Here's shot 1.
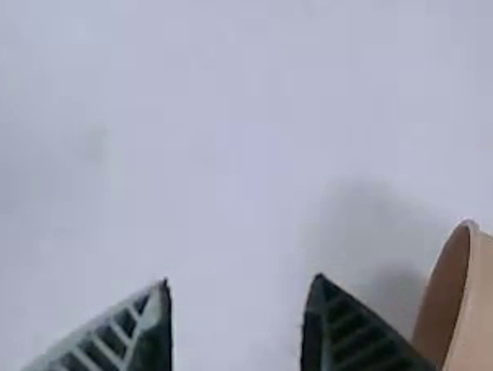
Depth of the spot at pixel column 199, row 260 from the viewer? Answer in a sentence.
The camera is separated from the spot at pixel column 199, row 260 by 296 mm.

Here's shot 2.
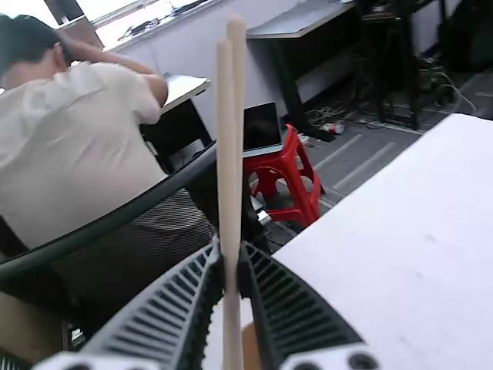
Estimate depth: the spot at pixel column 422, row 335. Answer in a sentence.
From the viewpoint of this photo, the spot at pixel column 422, row 335 is 395 mm away.

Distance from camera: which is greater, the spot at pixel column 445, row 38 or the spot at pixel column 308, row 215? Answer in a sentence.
Between the spot at pixel column 445, row 38 and the spot at pixel column 308, row 215, the object deeper in the scene is the spot at pixel column 445, row 38.

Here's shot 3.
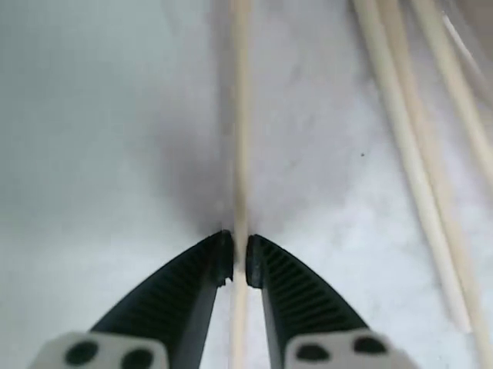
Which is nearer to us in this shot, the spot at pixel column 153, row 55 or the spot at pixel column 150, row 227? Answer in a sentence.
Of the spot at pixel column 153, row 55 and the spot at pixel column 150, row 227, the camera is closer to the spot at pixel column 153, row 55.

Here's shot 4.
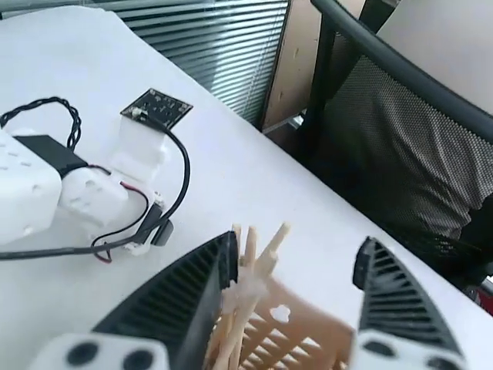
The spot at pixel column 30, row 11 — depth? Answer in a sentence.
The distance between the camera and the spot at pixel column 30, row 11 comes out to 552 mm.

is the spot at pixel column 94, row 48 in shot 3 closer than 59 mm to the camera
No

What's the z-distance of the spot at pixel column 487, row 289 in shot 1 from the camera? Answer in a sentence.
The spot at pixel column 487, row 289 in shot 1 is at a depth of 212 mm.

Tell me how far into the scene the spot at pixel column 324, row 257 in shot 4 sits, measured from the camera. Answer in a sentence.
The distance between the lens and the spot at pixel column 324, row 257 in shot 4 is 392 mm.

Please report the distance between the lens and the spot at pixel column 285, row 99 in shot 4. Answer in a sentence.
From where the picture was taken, the spot at pixel column 285, row 99 in shot 4 is about 1201 mm away.

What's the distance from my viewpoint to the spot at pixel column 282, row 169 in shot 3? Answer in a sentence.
The camera is separated from the spot at pixel column 282, row 169 in shot 3 by 147 mm.

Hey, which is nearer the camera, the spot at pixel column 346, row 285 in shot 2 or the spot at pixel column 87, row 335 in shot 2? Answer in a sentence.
Between the spot at pixel column 346, row 285 in shot 2 and the spot at pixel column 87, row 335 in shot 2, the lens is nearest to the spot at pixel column 346, row 285 in shot 2.

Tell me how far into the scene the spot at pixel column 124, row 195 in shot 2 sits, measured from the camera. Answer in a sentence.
Measured from the camera, the spot at pixel column 124, row 195 in shot 2 is 691 mm away.

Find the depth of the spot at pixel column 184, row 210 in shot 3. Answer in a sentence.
The camera sees the spot at pixel column 184, row 210 in shot 3 at a depth of 151 mm.

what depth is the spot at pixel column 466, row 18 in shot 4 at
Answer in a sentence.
Along the camera's viewing axis, the spot at pixel column 466, row 18 in shot 4 is 520 mm out.

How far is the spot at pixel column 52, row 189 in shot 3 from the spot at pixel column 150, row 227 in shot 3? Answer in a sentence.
The distance separating the spot at pixel column 52, row 189 in shot 3 and the spot at pixel column 150, row 227 in shot 3 is roughly 41 mm.

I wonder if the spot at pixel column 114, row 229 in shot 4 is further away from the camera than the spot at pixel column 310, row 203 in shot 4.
No

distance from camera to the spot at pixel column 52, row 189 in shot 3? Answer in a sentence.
The estimated depth of the spot at pixel column 52, row 189 in shot 3 from the camera is 143 mm.

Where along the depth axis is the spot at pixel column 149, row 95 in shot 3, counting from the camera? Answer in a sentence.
The camera sees the spot at pixel column 149, row 95 in shot 3 at a depth of 134 mm.

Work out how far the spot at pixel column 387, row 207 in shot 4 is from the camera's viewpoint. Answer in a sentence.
The spot at pixel column 387, row 207 in shot 4 sits 636 mm from the camera.

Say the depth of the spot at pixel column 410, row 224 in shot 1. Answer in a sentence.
Measured from the camera, the spot at pixel column 410, row 224 in shot 1 is 285 mm away.

